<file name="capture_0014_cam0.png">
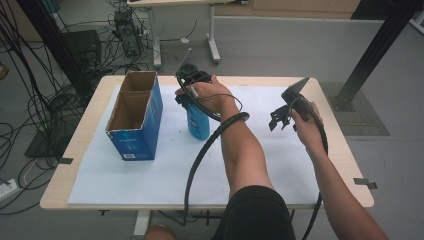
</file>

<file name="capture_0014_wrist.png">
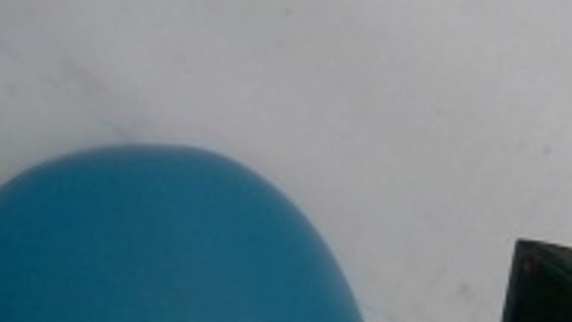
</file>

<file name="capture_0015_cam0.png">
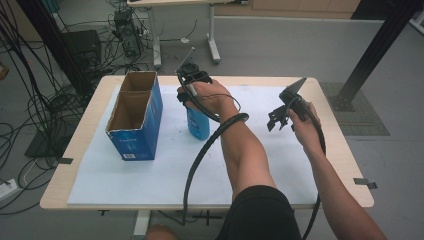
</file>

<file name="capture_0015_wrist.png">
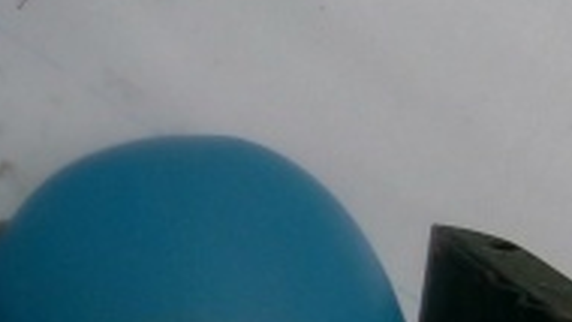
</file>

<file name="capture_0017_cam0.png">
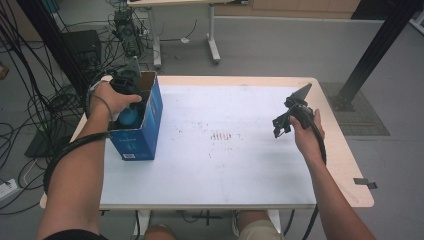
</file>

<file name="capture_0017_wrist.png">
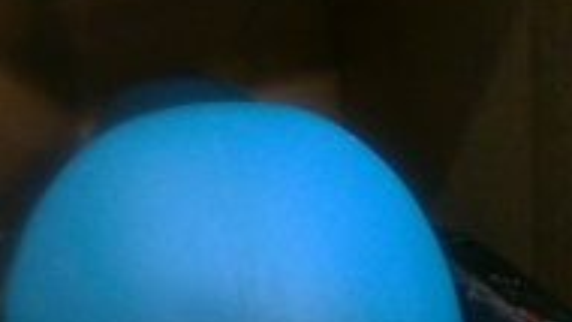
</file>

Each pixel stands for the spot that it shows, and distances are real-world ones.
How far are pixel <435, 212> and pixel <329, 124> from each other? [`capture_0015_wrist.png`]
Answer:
Just about 2.0 inches.
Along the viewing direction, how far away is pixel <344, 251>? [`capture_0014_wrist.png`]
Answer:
It's about 9.9 inches away.
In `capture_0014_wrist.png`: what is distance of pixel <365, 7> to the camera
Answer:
Roughly 9.9 inches.
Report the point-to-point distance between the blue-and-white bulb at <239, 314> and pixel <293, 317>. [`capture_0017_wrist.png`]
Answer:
Roughly 0.2 inches.
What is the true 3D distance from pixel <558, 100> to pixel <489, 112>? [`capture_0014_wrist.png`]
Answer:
It's about 1.1 inches.
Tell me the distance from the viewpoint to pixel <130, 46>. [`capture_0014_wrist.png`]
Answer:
Roughly 8.8 inches from the viewpoint.
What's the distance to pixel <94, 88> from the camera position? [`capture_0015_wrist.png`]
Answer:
8.9 inches or so.
